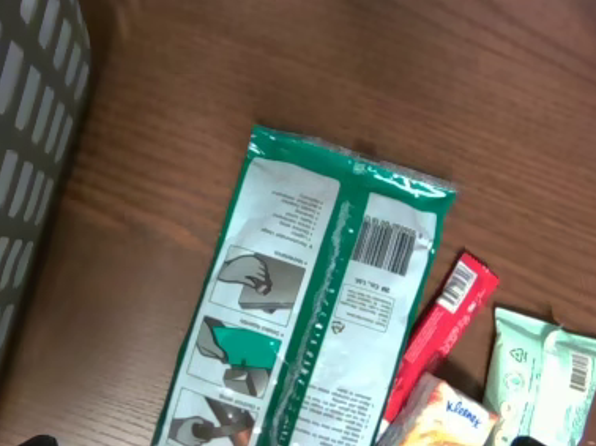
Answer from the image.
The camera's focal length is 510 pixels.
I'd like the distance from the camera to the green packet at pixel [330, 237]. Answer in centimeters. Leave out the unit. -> 32.6
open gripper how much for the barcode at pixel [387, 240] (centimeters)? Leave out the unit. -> 3.6
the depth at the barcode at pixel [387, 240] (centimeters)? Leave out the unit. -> 32.8
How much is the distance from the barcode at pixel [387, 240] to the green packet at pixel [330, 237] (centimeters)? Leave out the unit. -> 3.7
